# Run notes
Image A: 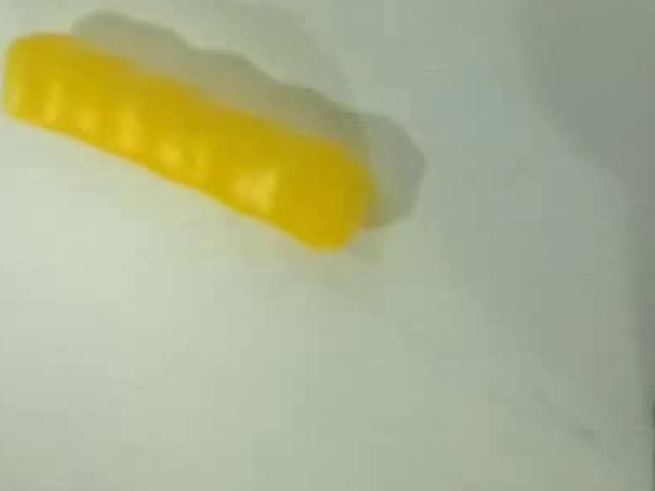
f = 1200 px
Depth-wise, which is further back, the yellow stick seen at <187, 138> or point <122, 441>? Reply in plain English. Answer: Checking the yellow stick seen at <187, 138> against point <122, 441>, the farther from the camera turns out to be point <122, 441>.
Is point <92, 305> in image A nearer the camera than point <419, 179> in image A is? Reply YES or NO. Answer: NO.
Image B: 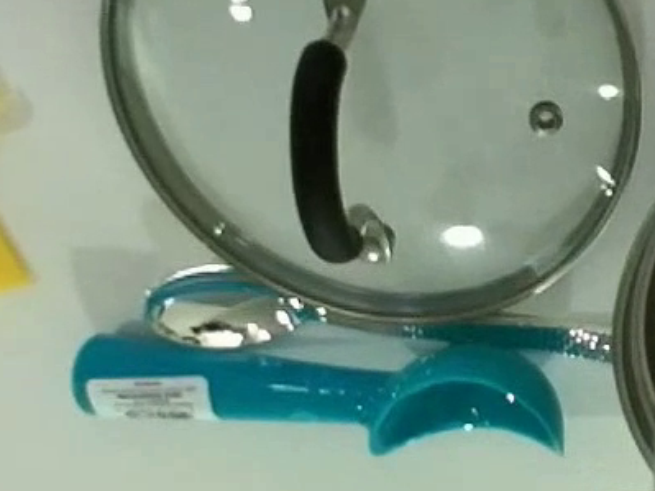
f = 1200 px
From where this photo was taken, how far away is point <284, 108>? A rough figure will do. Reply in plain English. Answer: The camera depth at point <284, 108> is 41 centimeters.
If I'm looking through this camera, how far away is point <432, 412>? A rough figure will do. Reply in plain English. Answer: The camera depth at point <432, 412> is 43 centimeters.
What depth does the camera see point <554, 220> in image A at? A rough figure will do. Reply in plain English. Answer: From the lens, point <554, 220> in image A is about 17 centimeters away.
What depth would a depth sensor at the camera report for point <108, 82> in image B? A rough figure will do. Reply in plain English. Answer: The range from the camera to point <108, 82> in image B is 42 centimeters.
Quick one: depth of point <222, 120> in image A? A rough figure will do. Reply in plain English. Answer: The distance between the lens and point <222, 120> in image A is 18 centimeters.
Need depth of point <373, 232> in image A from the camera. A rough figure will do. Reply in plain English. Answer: Measured from the camera, point <373, 232> in image A is 18 centimeters away.
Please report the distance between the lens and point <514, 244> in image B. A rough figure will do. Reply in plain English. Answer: The depth of point <514, 244> in image B is 41 centimeters.
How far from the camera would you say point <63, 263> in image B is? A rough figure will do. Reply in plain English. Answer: Measured from the camera, point <63, 263> in image B is 47 centimeters away.
